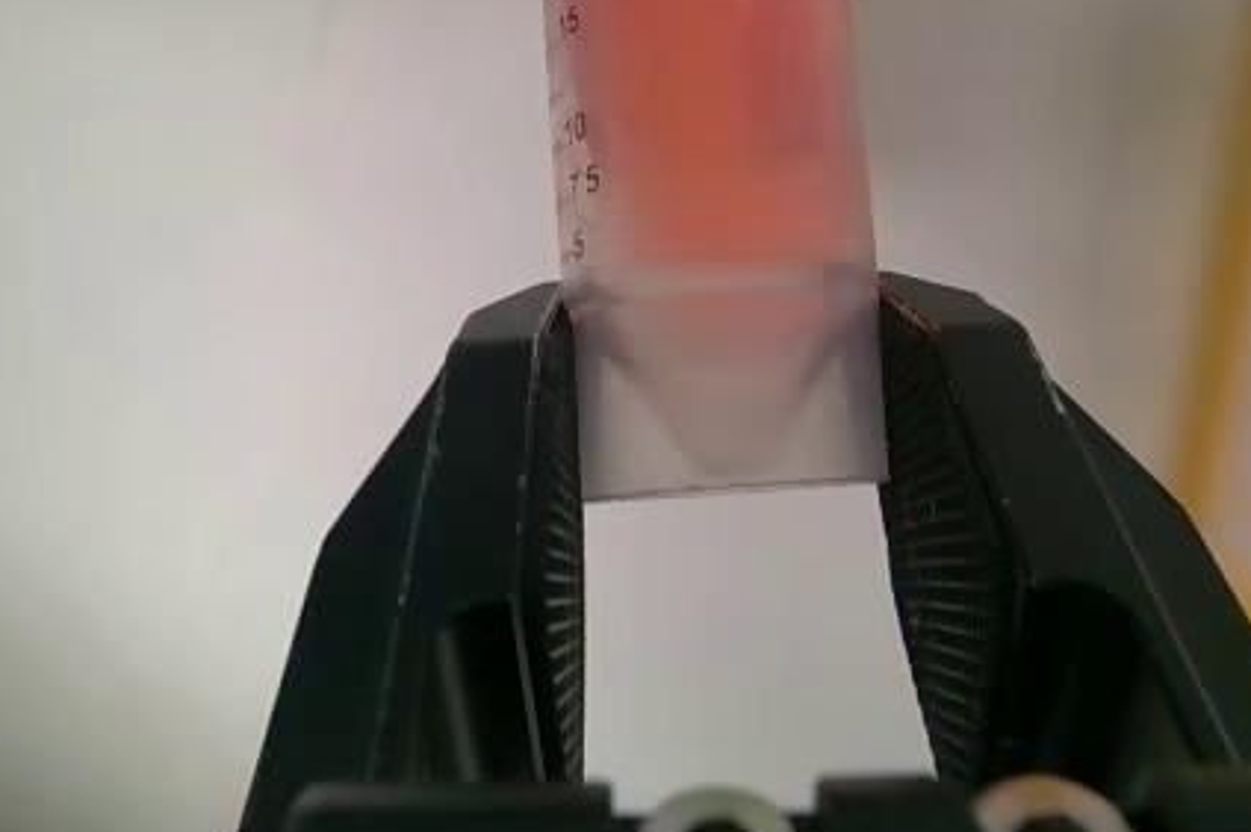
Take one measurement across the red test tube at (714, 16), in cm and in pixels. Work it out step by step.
Physical size ≈ 2.6 cm
Endpoints: (547, 28), (847, 7)
Apparent size = sqrt((847 - 547)^2 + (28 - 7)^2) = 301 px
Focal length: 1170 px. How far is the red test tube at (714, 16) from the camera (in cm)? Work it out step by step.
Depth = focal length * physical size / apparent size = 1170 * 2.6 / 301 = 10.1 cm
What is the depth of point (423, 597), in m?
0.064
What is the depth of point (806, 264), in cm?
9.5
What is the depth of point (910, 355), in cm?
8.8
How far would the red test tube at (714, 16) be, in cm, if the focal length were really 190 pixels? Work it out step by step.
Depth = focal length * physical size / apparent size = 190 * 2.6 / 301 = 1.6 cm
